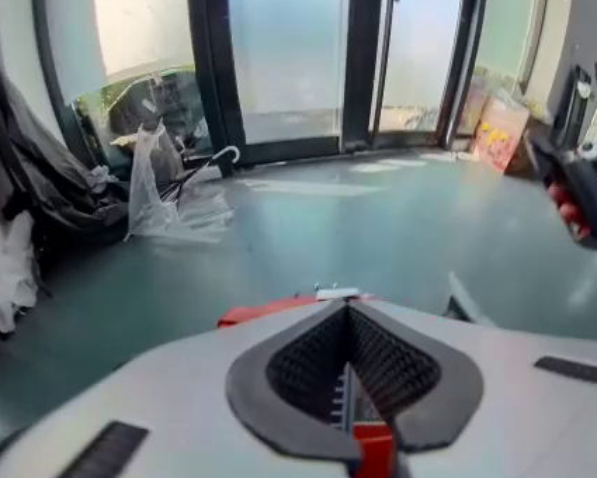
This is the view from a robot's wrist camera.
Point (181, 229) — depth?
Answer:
Close to 753 mm.
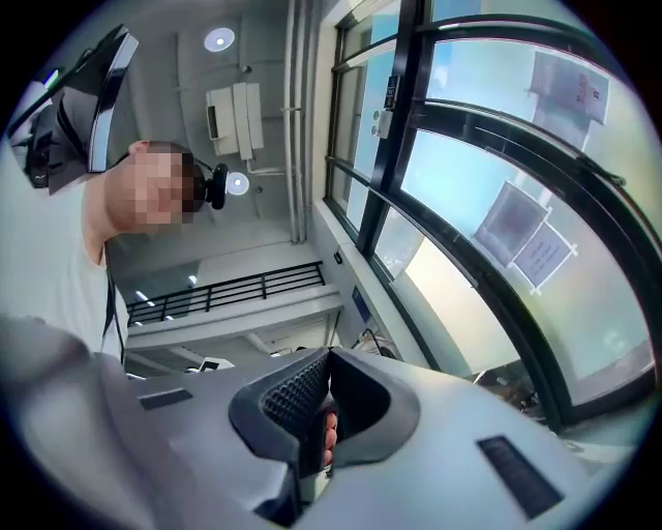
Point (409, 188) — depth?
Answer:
Close to 1048 mm.
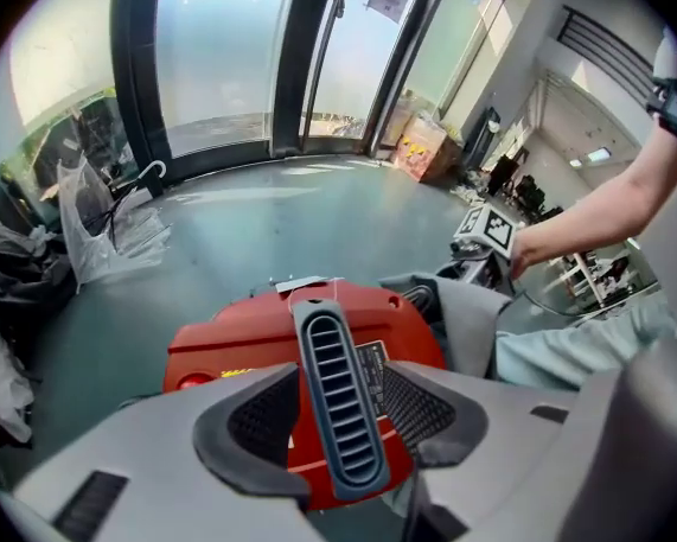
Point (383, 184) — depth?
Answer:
Close to 1079 mm.
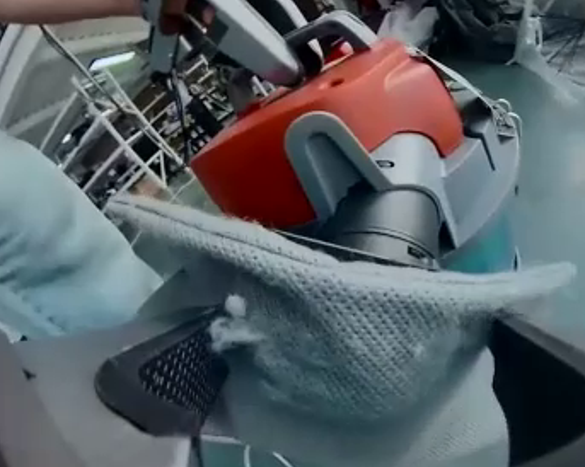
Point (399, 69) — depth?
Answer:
Close to 117 mm.
